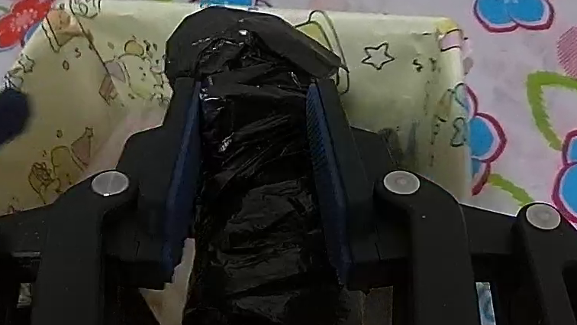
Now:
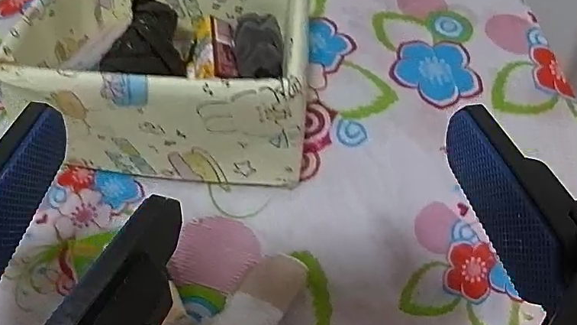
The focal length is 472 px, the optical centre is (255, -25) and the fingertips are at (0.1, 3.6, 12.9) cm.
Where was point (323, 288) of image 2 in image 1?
out of view
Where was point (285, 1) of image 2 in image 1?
[420, 102]
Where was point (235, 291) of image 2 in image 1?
out of view
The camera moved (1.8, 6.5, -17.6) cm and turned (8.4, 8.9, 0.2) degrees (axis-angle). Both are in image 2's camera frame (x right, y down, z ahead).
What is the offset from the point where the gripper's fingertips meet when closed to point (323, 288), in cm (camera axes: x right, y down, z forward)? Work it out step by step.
Same point in image 1: out of view, so can't triangulate
Depth by eye ≈ 22.3 cm
Right of the camera ≈ 3.9 cm
Down from the camera ≈ 17.8 cm
Offset = (right, down, depth) − fingertips = (3.9, 17.8, 22.3) − (0.1, 3.6, 12.9) = (3.8, 14.2, 9.4) cm
Would the fingertips close on that exact spot? no
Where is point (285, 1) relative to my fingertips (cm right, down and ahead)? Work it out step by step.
Same point in image 1: (420, 102)
Lens distortion: large, but it mostly cancels out here
Without the rotation = (420, 102) rotated by (-8.4, -8.9, -0.2) degrees = (348, 172)
Disparity in y = 172 − 1 = 171 px
Pixels from centre = 172 − (-25) = 197 px
Depth = (focal length × move down − pixels from centre × move ahead) ÷ disparity = (472 × 6.5 − 197 × (-17.6)) ÷ 171 = (3068 − (-3467.2)) ÷ 171 = 6535.2 ÷ 171 = 38.2 cm
Right of the camera = (x − centre x) × depth ÷ focal length = (285 − 255) × 38.2 ÷ 472 = 2.4 cm
Down from the camera = (y − centre y) × depth ÷ focal length = (1 − (-25)) × 38.2 ÷ 472 = 2.1 cm
Offset = (right, down, depth) − fingertips = (2.4, 2.1, 38.2) − (0.1, 3.6, 12.9) = (2.3, -1.5, 25.3) cm
Would the fingertips close on that exact spot? no
